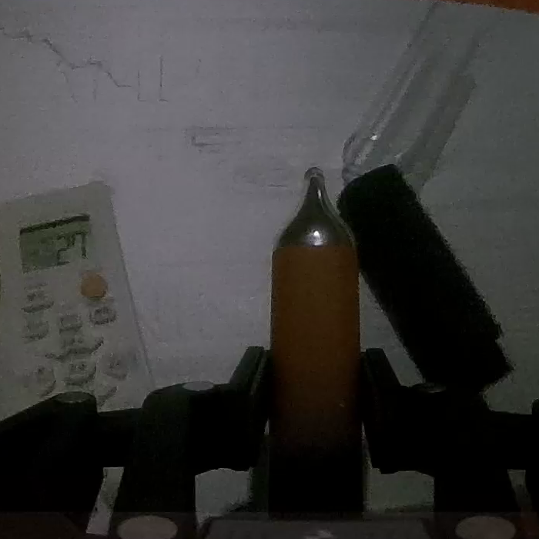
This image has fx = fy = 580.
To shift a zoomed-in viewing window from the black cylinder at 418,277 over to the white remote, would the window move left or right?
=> left
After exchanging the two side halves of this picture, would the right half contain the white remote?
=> yes
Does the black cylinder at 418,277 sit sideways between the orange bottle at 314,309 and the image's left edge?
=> no
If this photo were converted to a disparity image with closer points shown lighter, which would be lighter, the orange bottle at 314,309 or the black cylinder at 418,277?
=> the orange bottle
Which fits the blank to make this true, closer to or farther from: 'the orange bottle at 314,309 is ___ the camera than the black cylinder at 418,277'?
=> closer to
